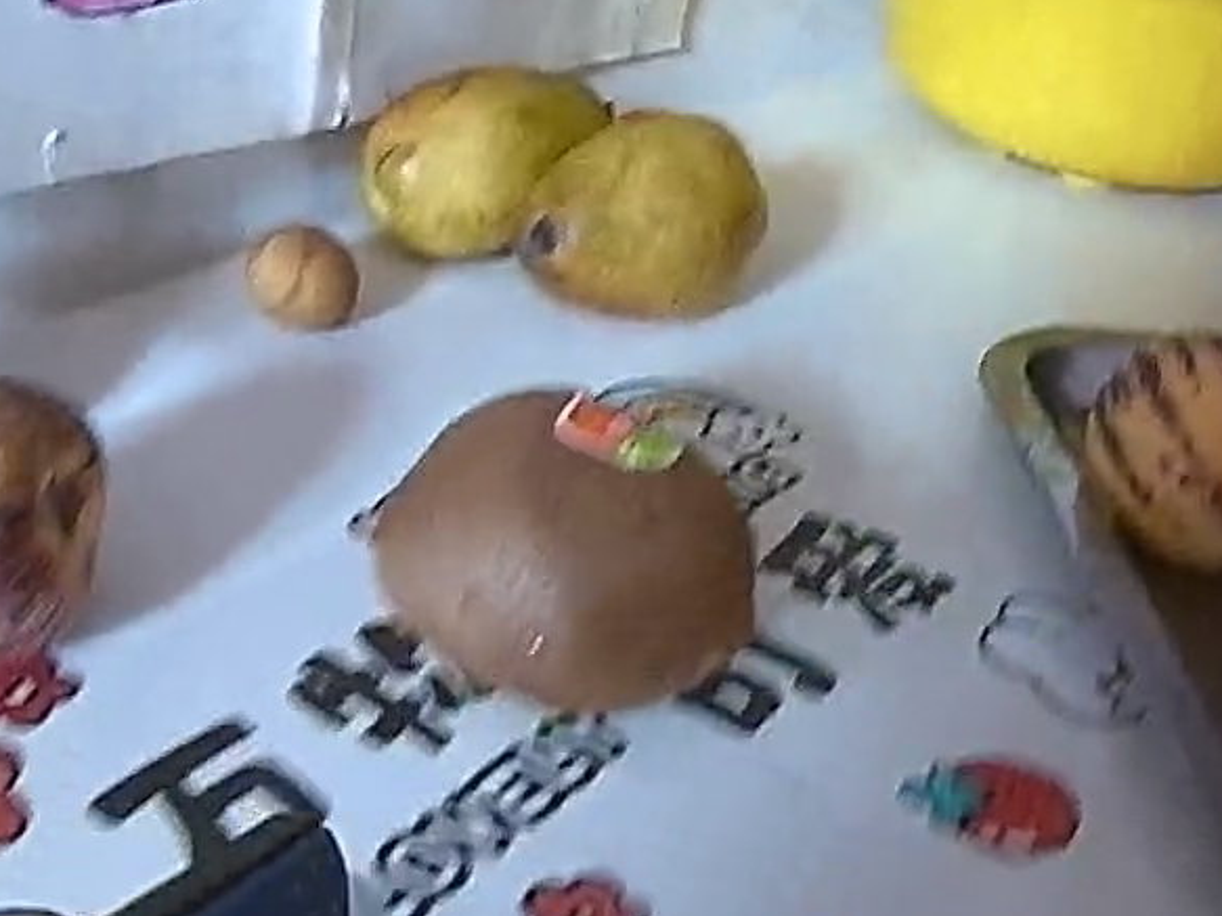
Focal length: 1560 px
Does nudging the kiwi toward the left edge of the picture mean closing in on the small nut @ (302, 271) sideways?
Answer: yes
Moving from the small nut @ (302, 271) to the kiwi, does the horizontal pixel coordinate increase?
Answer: yes
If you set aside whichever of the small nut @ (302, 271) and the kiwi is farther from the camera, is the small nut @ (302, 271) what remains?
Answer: no
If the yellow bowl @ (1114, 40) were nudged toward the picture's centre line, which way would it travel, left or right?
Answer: left
